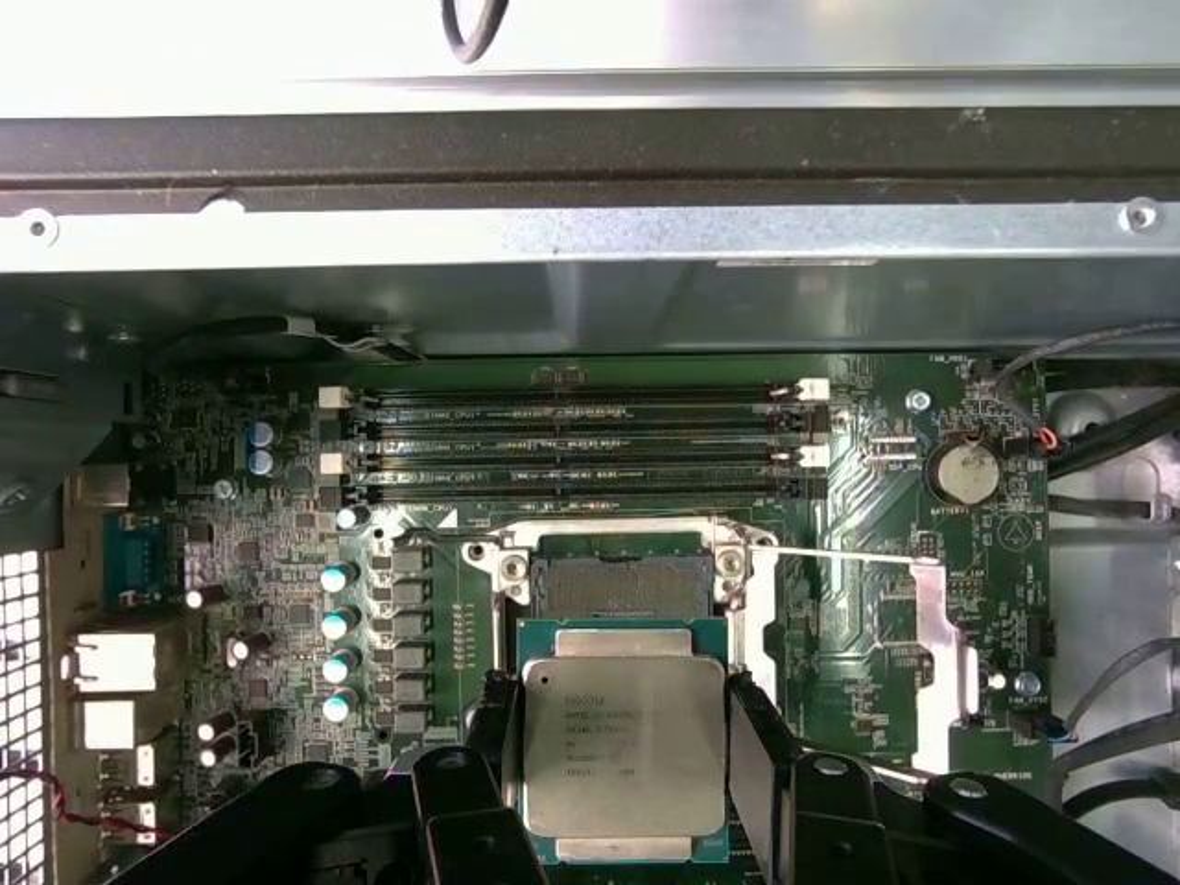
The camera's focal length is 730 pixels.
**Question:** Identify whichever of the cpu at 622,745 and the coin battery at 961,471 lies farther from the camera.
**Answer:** The coin battery.

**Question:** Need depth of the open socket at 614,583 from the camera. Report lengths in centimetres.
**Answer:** 23.8 centimetres.

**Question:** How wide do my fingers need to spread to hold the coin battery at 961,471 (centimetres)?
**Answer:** 2.3 centimetres.

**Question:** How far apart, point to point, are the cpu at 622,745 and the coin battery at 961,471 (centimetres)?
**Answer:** 15.3 centimetres.

